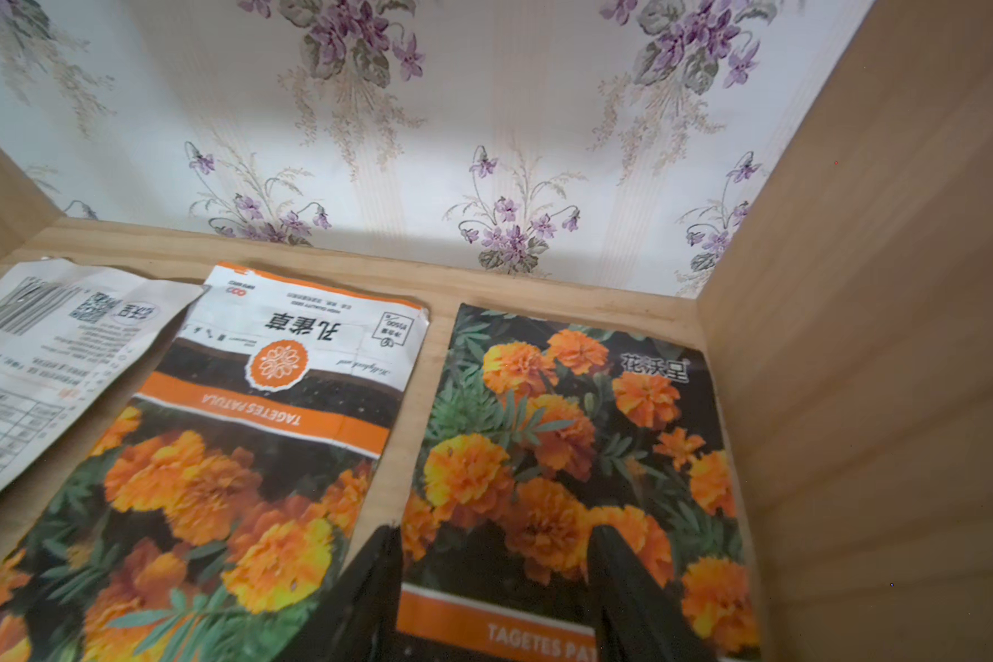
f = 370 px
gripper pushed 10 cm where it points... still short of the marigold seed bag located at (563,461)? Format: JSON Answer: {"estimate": false}
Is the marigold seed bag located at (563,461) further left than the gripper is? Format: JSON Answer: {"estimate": false}
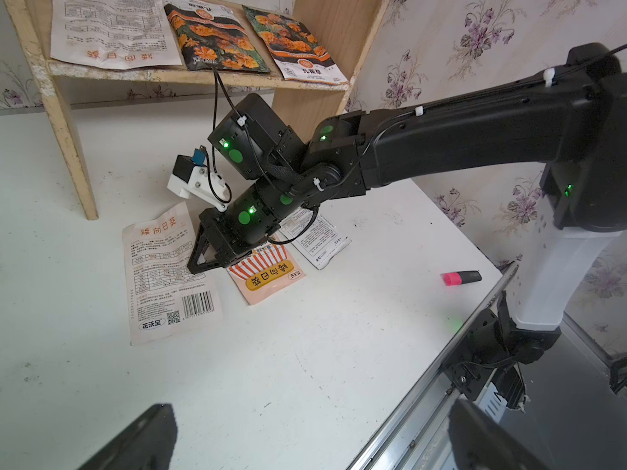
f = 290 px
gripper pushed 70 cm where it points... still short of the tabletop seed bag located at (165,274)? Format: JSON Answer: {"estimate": false}
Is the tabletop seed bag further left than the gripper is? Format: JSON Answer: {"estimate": true}
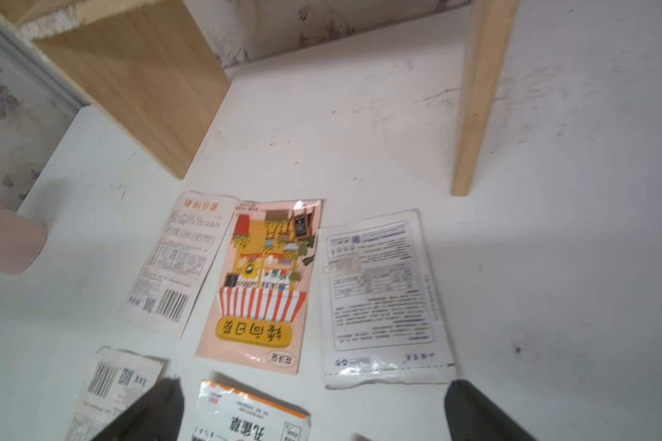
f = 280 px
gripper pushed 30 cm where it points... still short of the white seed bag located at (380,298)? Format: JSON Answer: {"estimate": false}
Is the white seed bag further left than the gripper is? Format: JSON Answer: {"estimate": false}
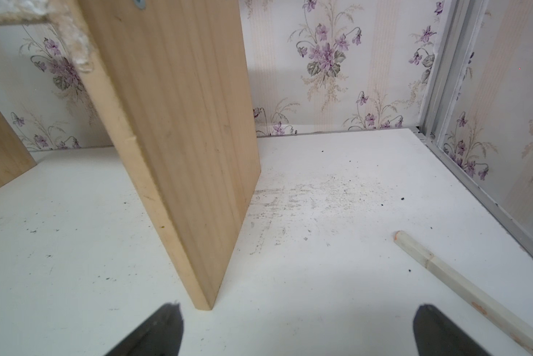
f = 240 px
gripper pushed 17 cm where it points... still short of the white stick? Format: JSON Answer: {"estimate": false}
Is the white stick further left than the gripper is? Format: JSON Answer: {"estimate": false}
